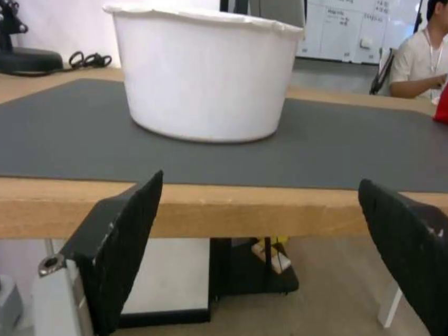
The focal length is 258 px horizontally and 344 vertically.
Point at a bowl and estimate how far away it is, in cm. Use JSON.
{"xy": [203, 75], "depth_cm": 24.9}
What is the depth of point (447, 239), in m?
0.083
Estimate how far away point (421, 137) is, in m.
0.429
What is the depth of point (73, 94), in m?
0.401
